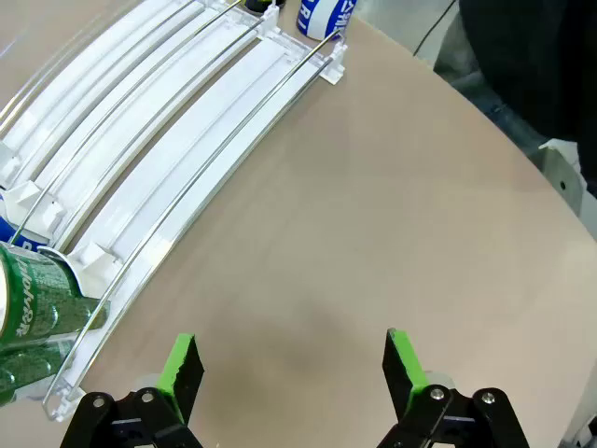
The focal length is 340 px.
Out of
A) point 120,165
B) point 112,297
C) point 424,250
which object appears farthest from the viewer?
point 424,250

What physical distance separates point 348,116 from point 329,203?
86 mm

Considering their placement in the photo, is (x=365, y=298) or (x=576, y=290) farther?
(x=576, y=290)

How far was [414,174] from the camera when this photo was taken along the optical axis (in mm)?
292

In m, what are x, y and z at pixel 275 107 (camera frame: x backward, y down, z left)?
(-0.276, -0.105, 0.020)

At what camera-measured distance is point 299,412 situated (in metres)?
0.236

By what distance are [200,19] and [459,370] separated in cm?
41.6

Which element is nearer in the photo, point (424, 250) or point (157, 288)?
point (157, 288)

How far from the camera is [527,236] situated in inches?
11.98

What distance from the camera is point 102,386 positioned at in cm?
21.3

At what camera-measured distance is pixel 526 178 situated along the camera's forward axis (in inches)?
12.57

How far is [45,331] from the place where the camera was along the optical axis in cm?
13.0

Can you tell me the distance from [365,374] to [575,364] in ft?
0.950

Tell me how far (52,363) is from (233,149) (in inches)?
7.98

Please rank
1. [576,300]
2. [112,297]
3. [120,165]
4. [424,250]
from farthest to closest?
[576,300]
[424,250]
[120,165]
[112,297]

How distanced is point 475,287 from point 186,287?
24.9 centimetres

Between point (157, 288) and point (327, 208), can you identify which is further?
point (327, 208)

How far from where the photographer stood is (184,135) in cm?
25.7

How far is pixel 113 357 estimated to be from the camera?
220mm

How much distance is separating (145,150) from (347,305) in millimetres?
203

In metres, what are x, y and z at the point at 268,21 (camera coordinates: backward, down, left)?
(-0.275, -0.195, 0.029)

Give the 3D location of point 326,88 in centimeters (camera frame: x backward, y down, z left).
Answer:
(-29.4, -13.2, -2.6)

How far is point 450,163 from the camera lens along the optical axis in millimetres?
301
